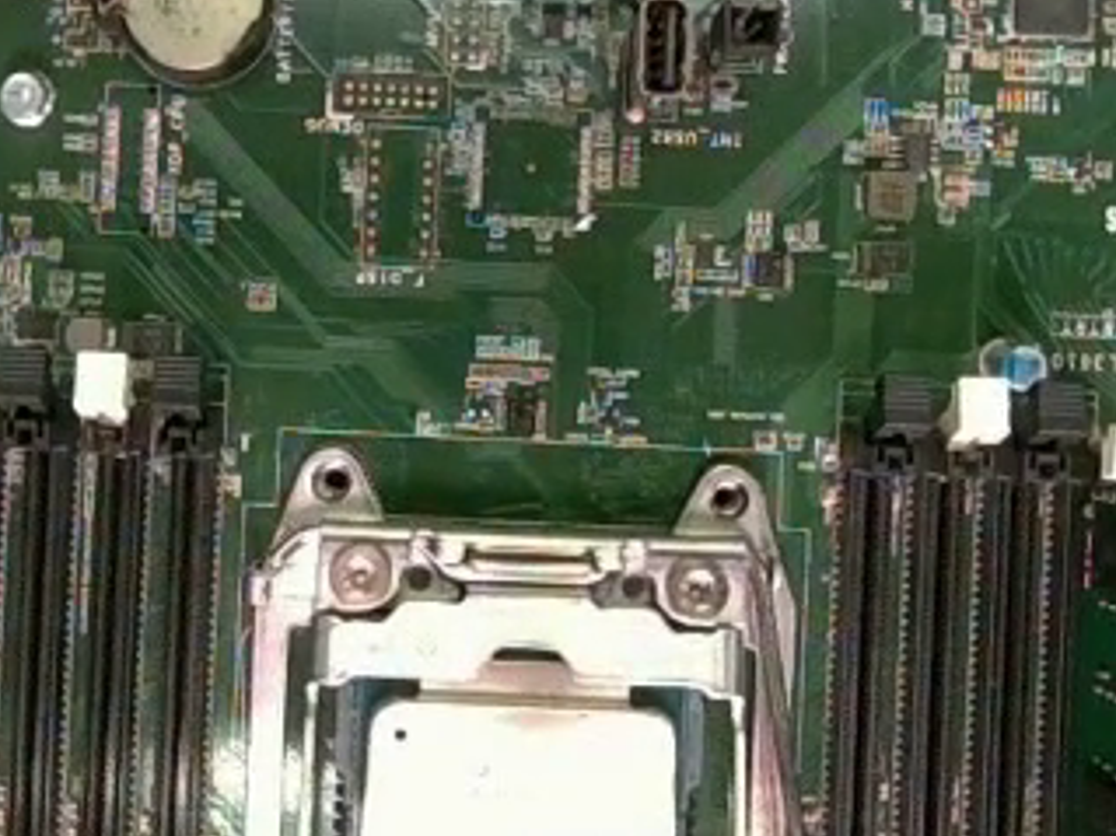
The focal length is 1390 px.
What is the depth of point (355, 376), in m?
0.197
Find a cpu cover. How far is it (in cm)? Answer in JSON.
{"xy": [519, 599], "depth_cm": 19.0}
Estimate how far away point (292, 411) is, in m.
0.197
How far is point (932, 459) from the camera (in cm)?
19.0
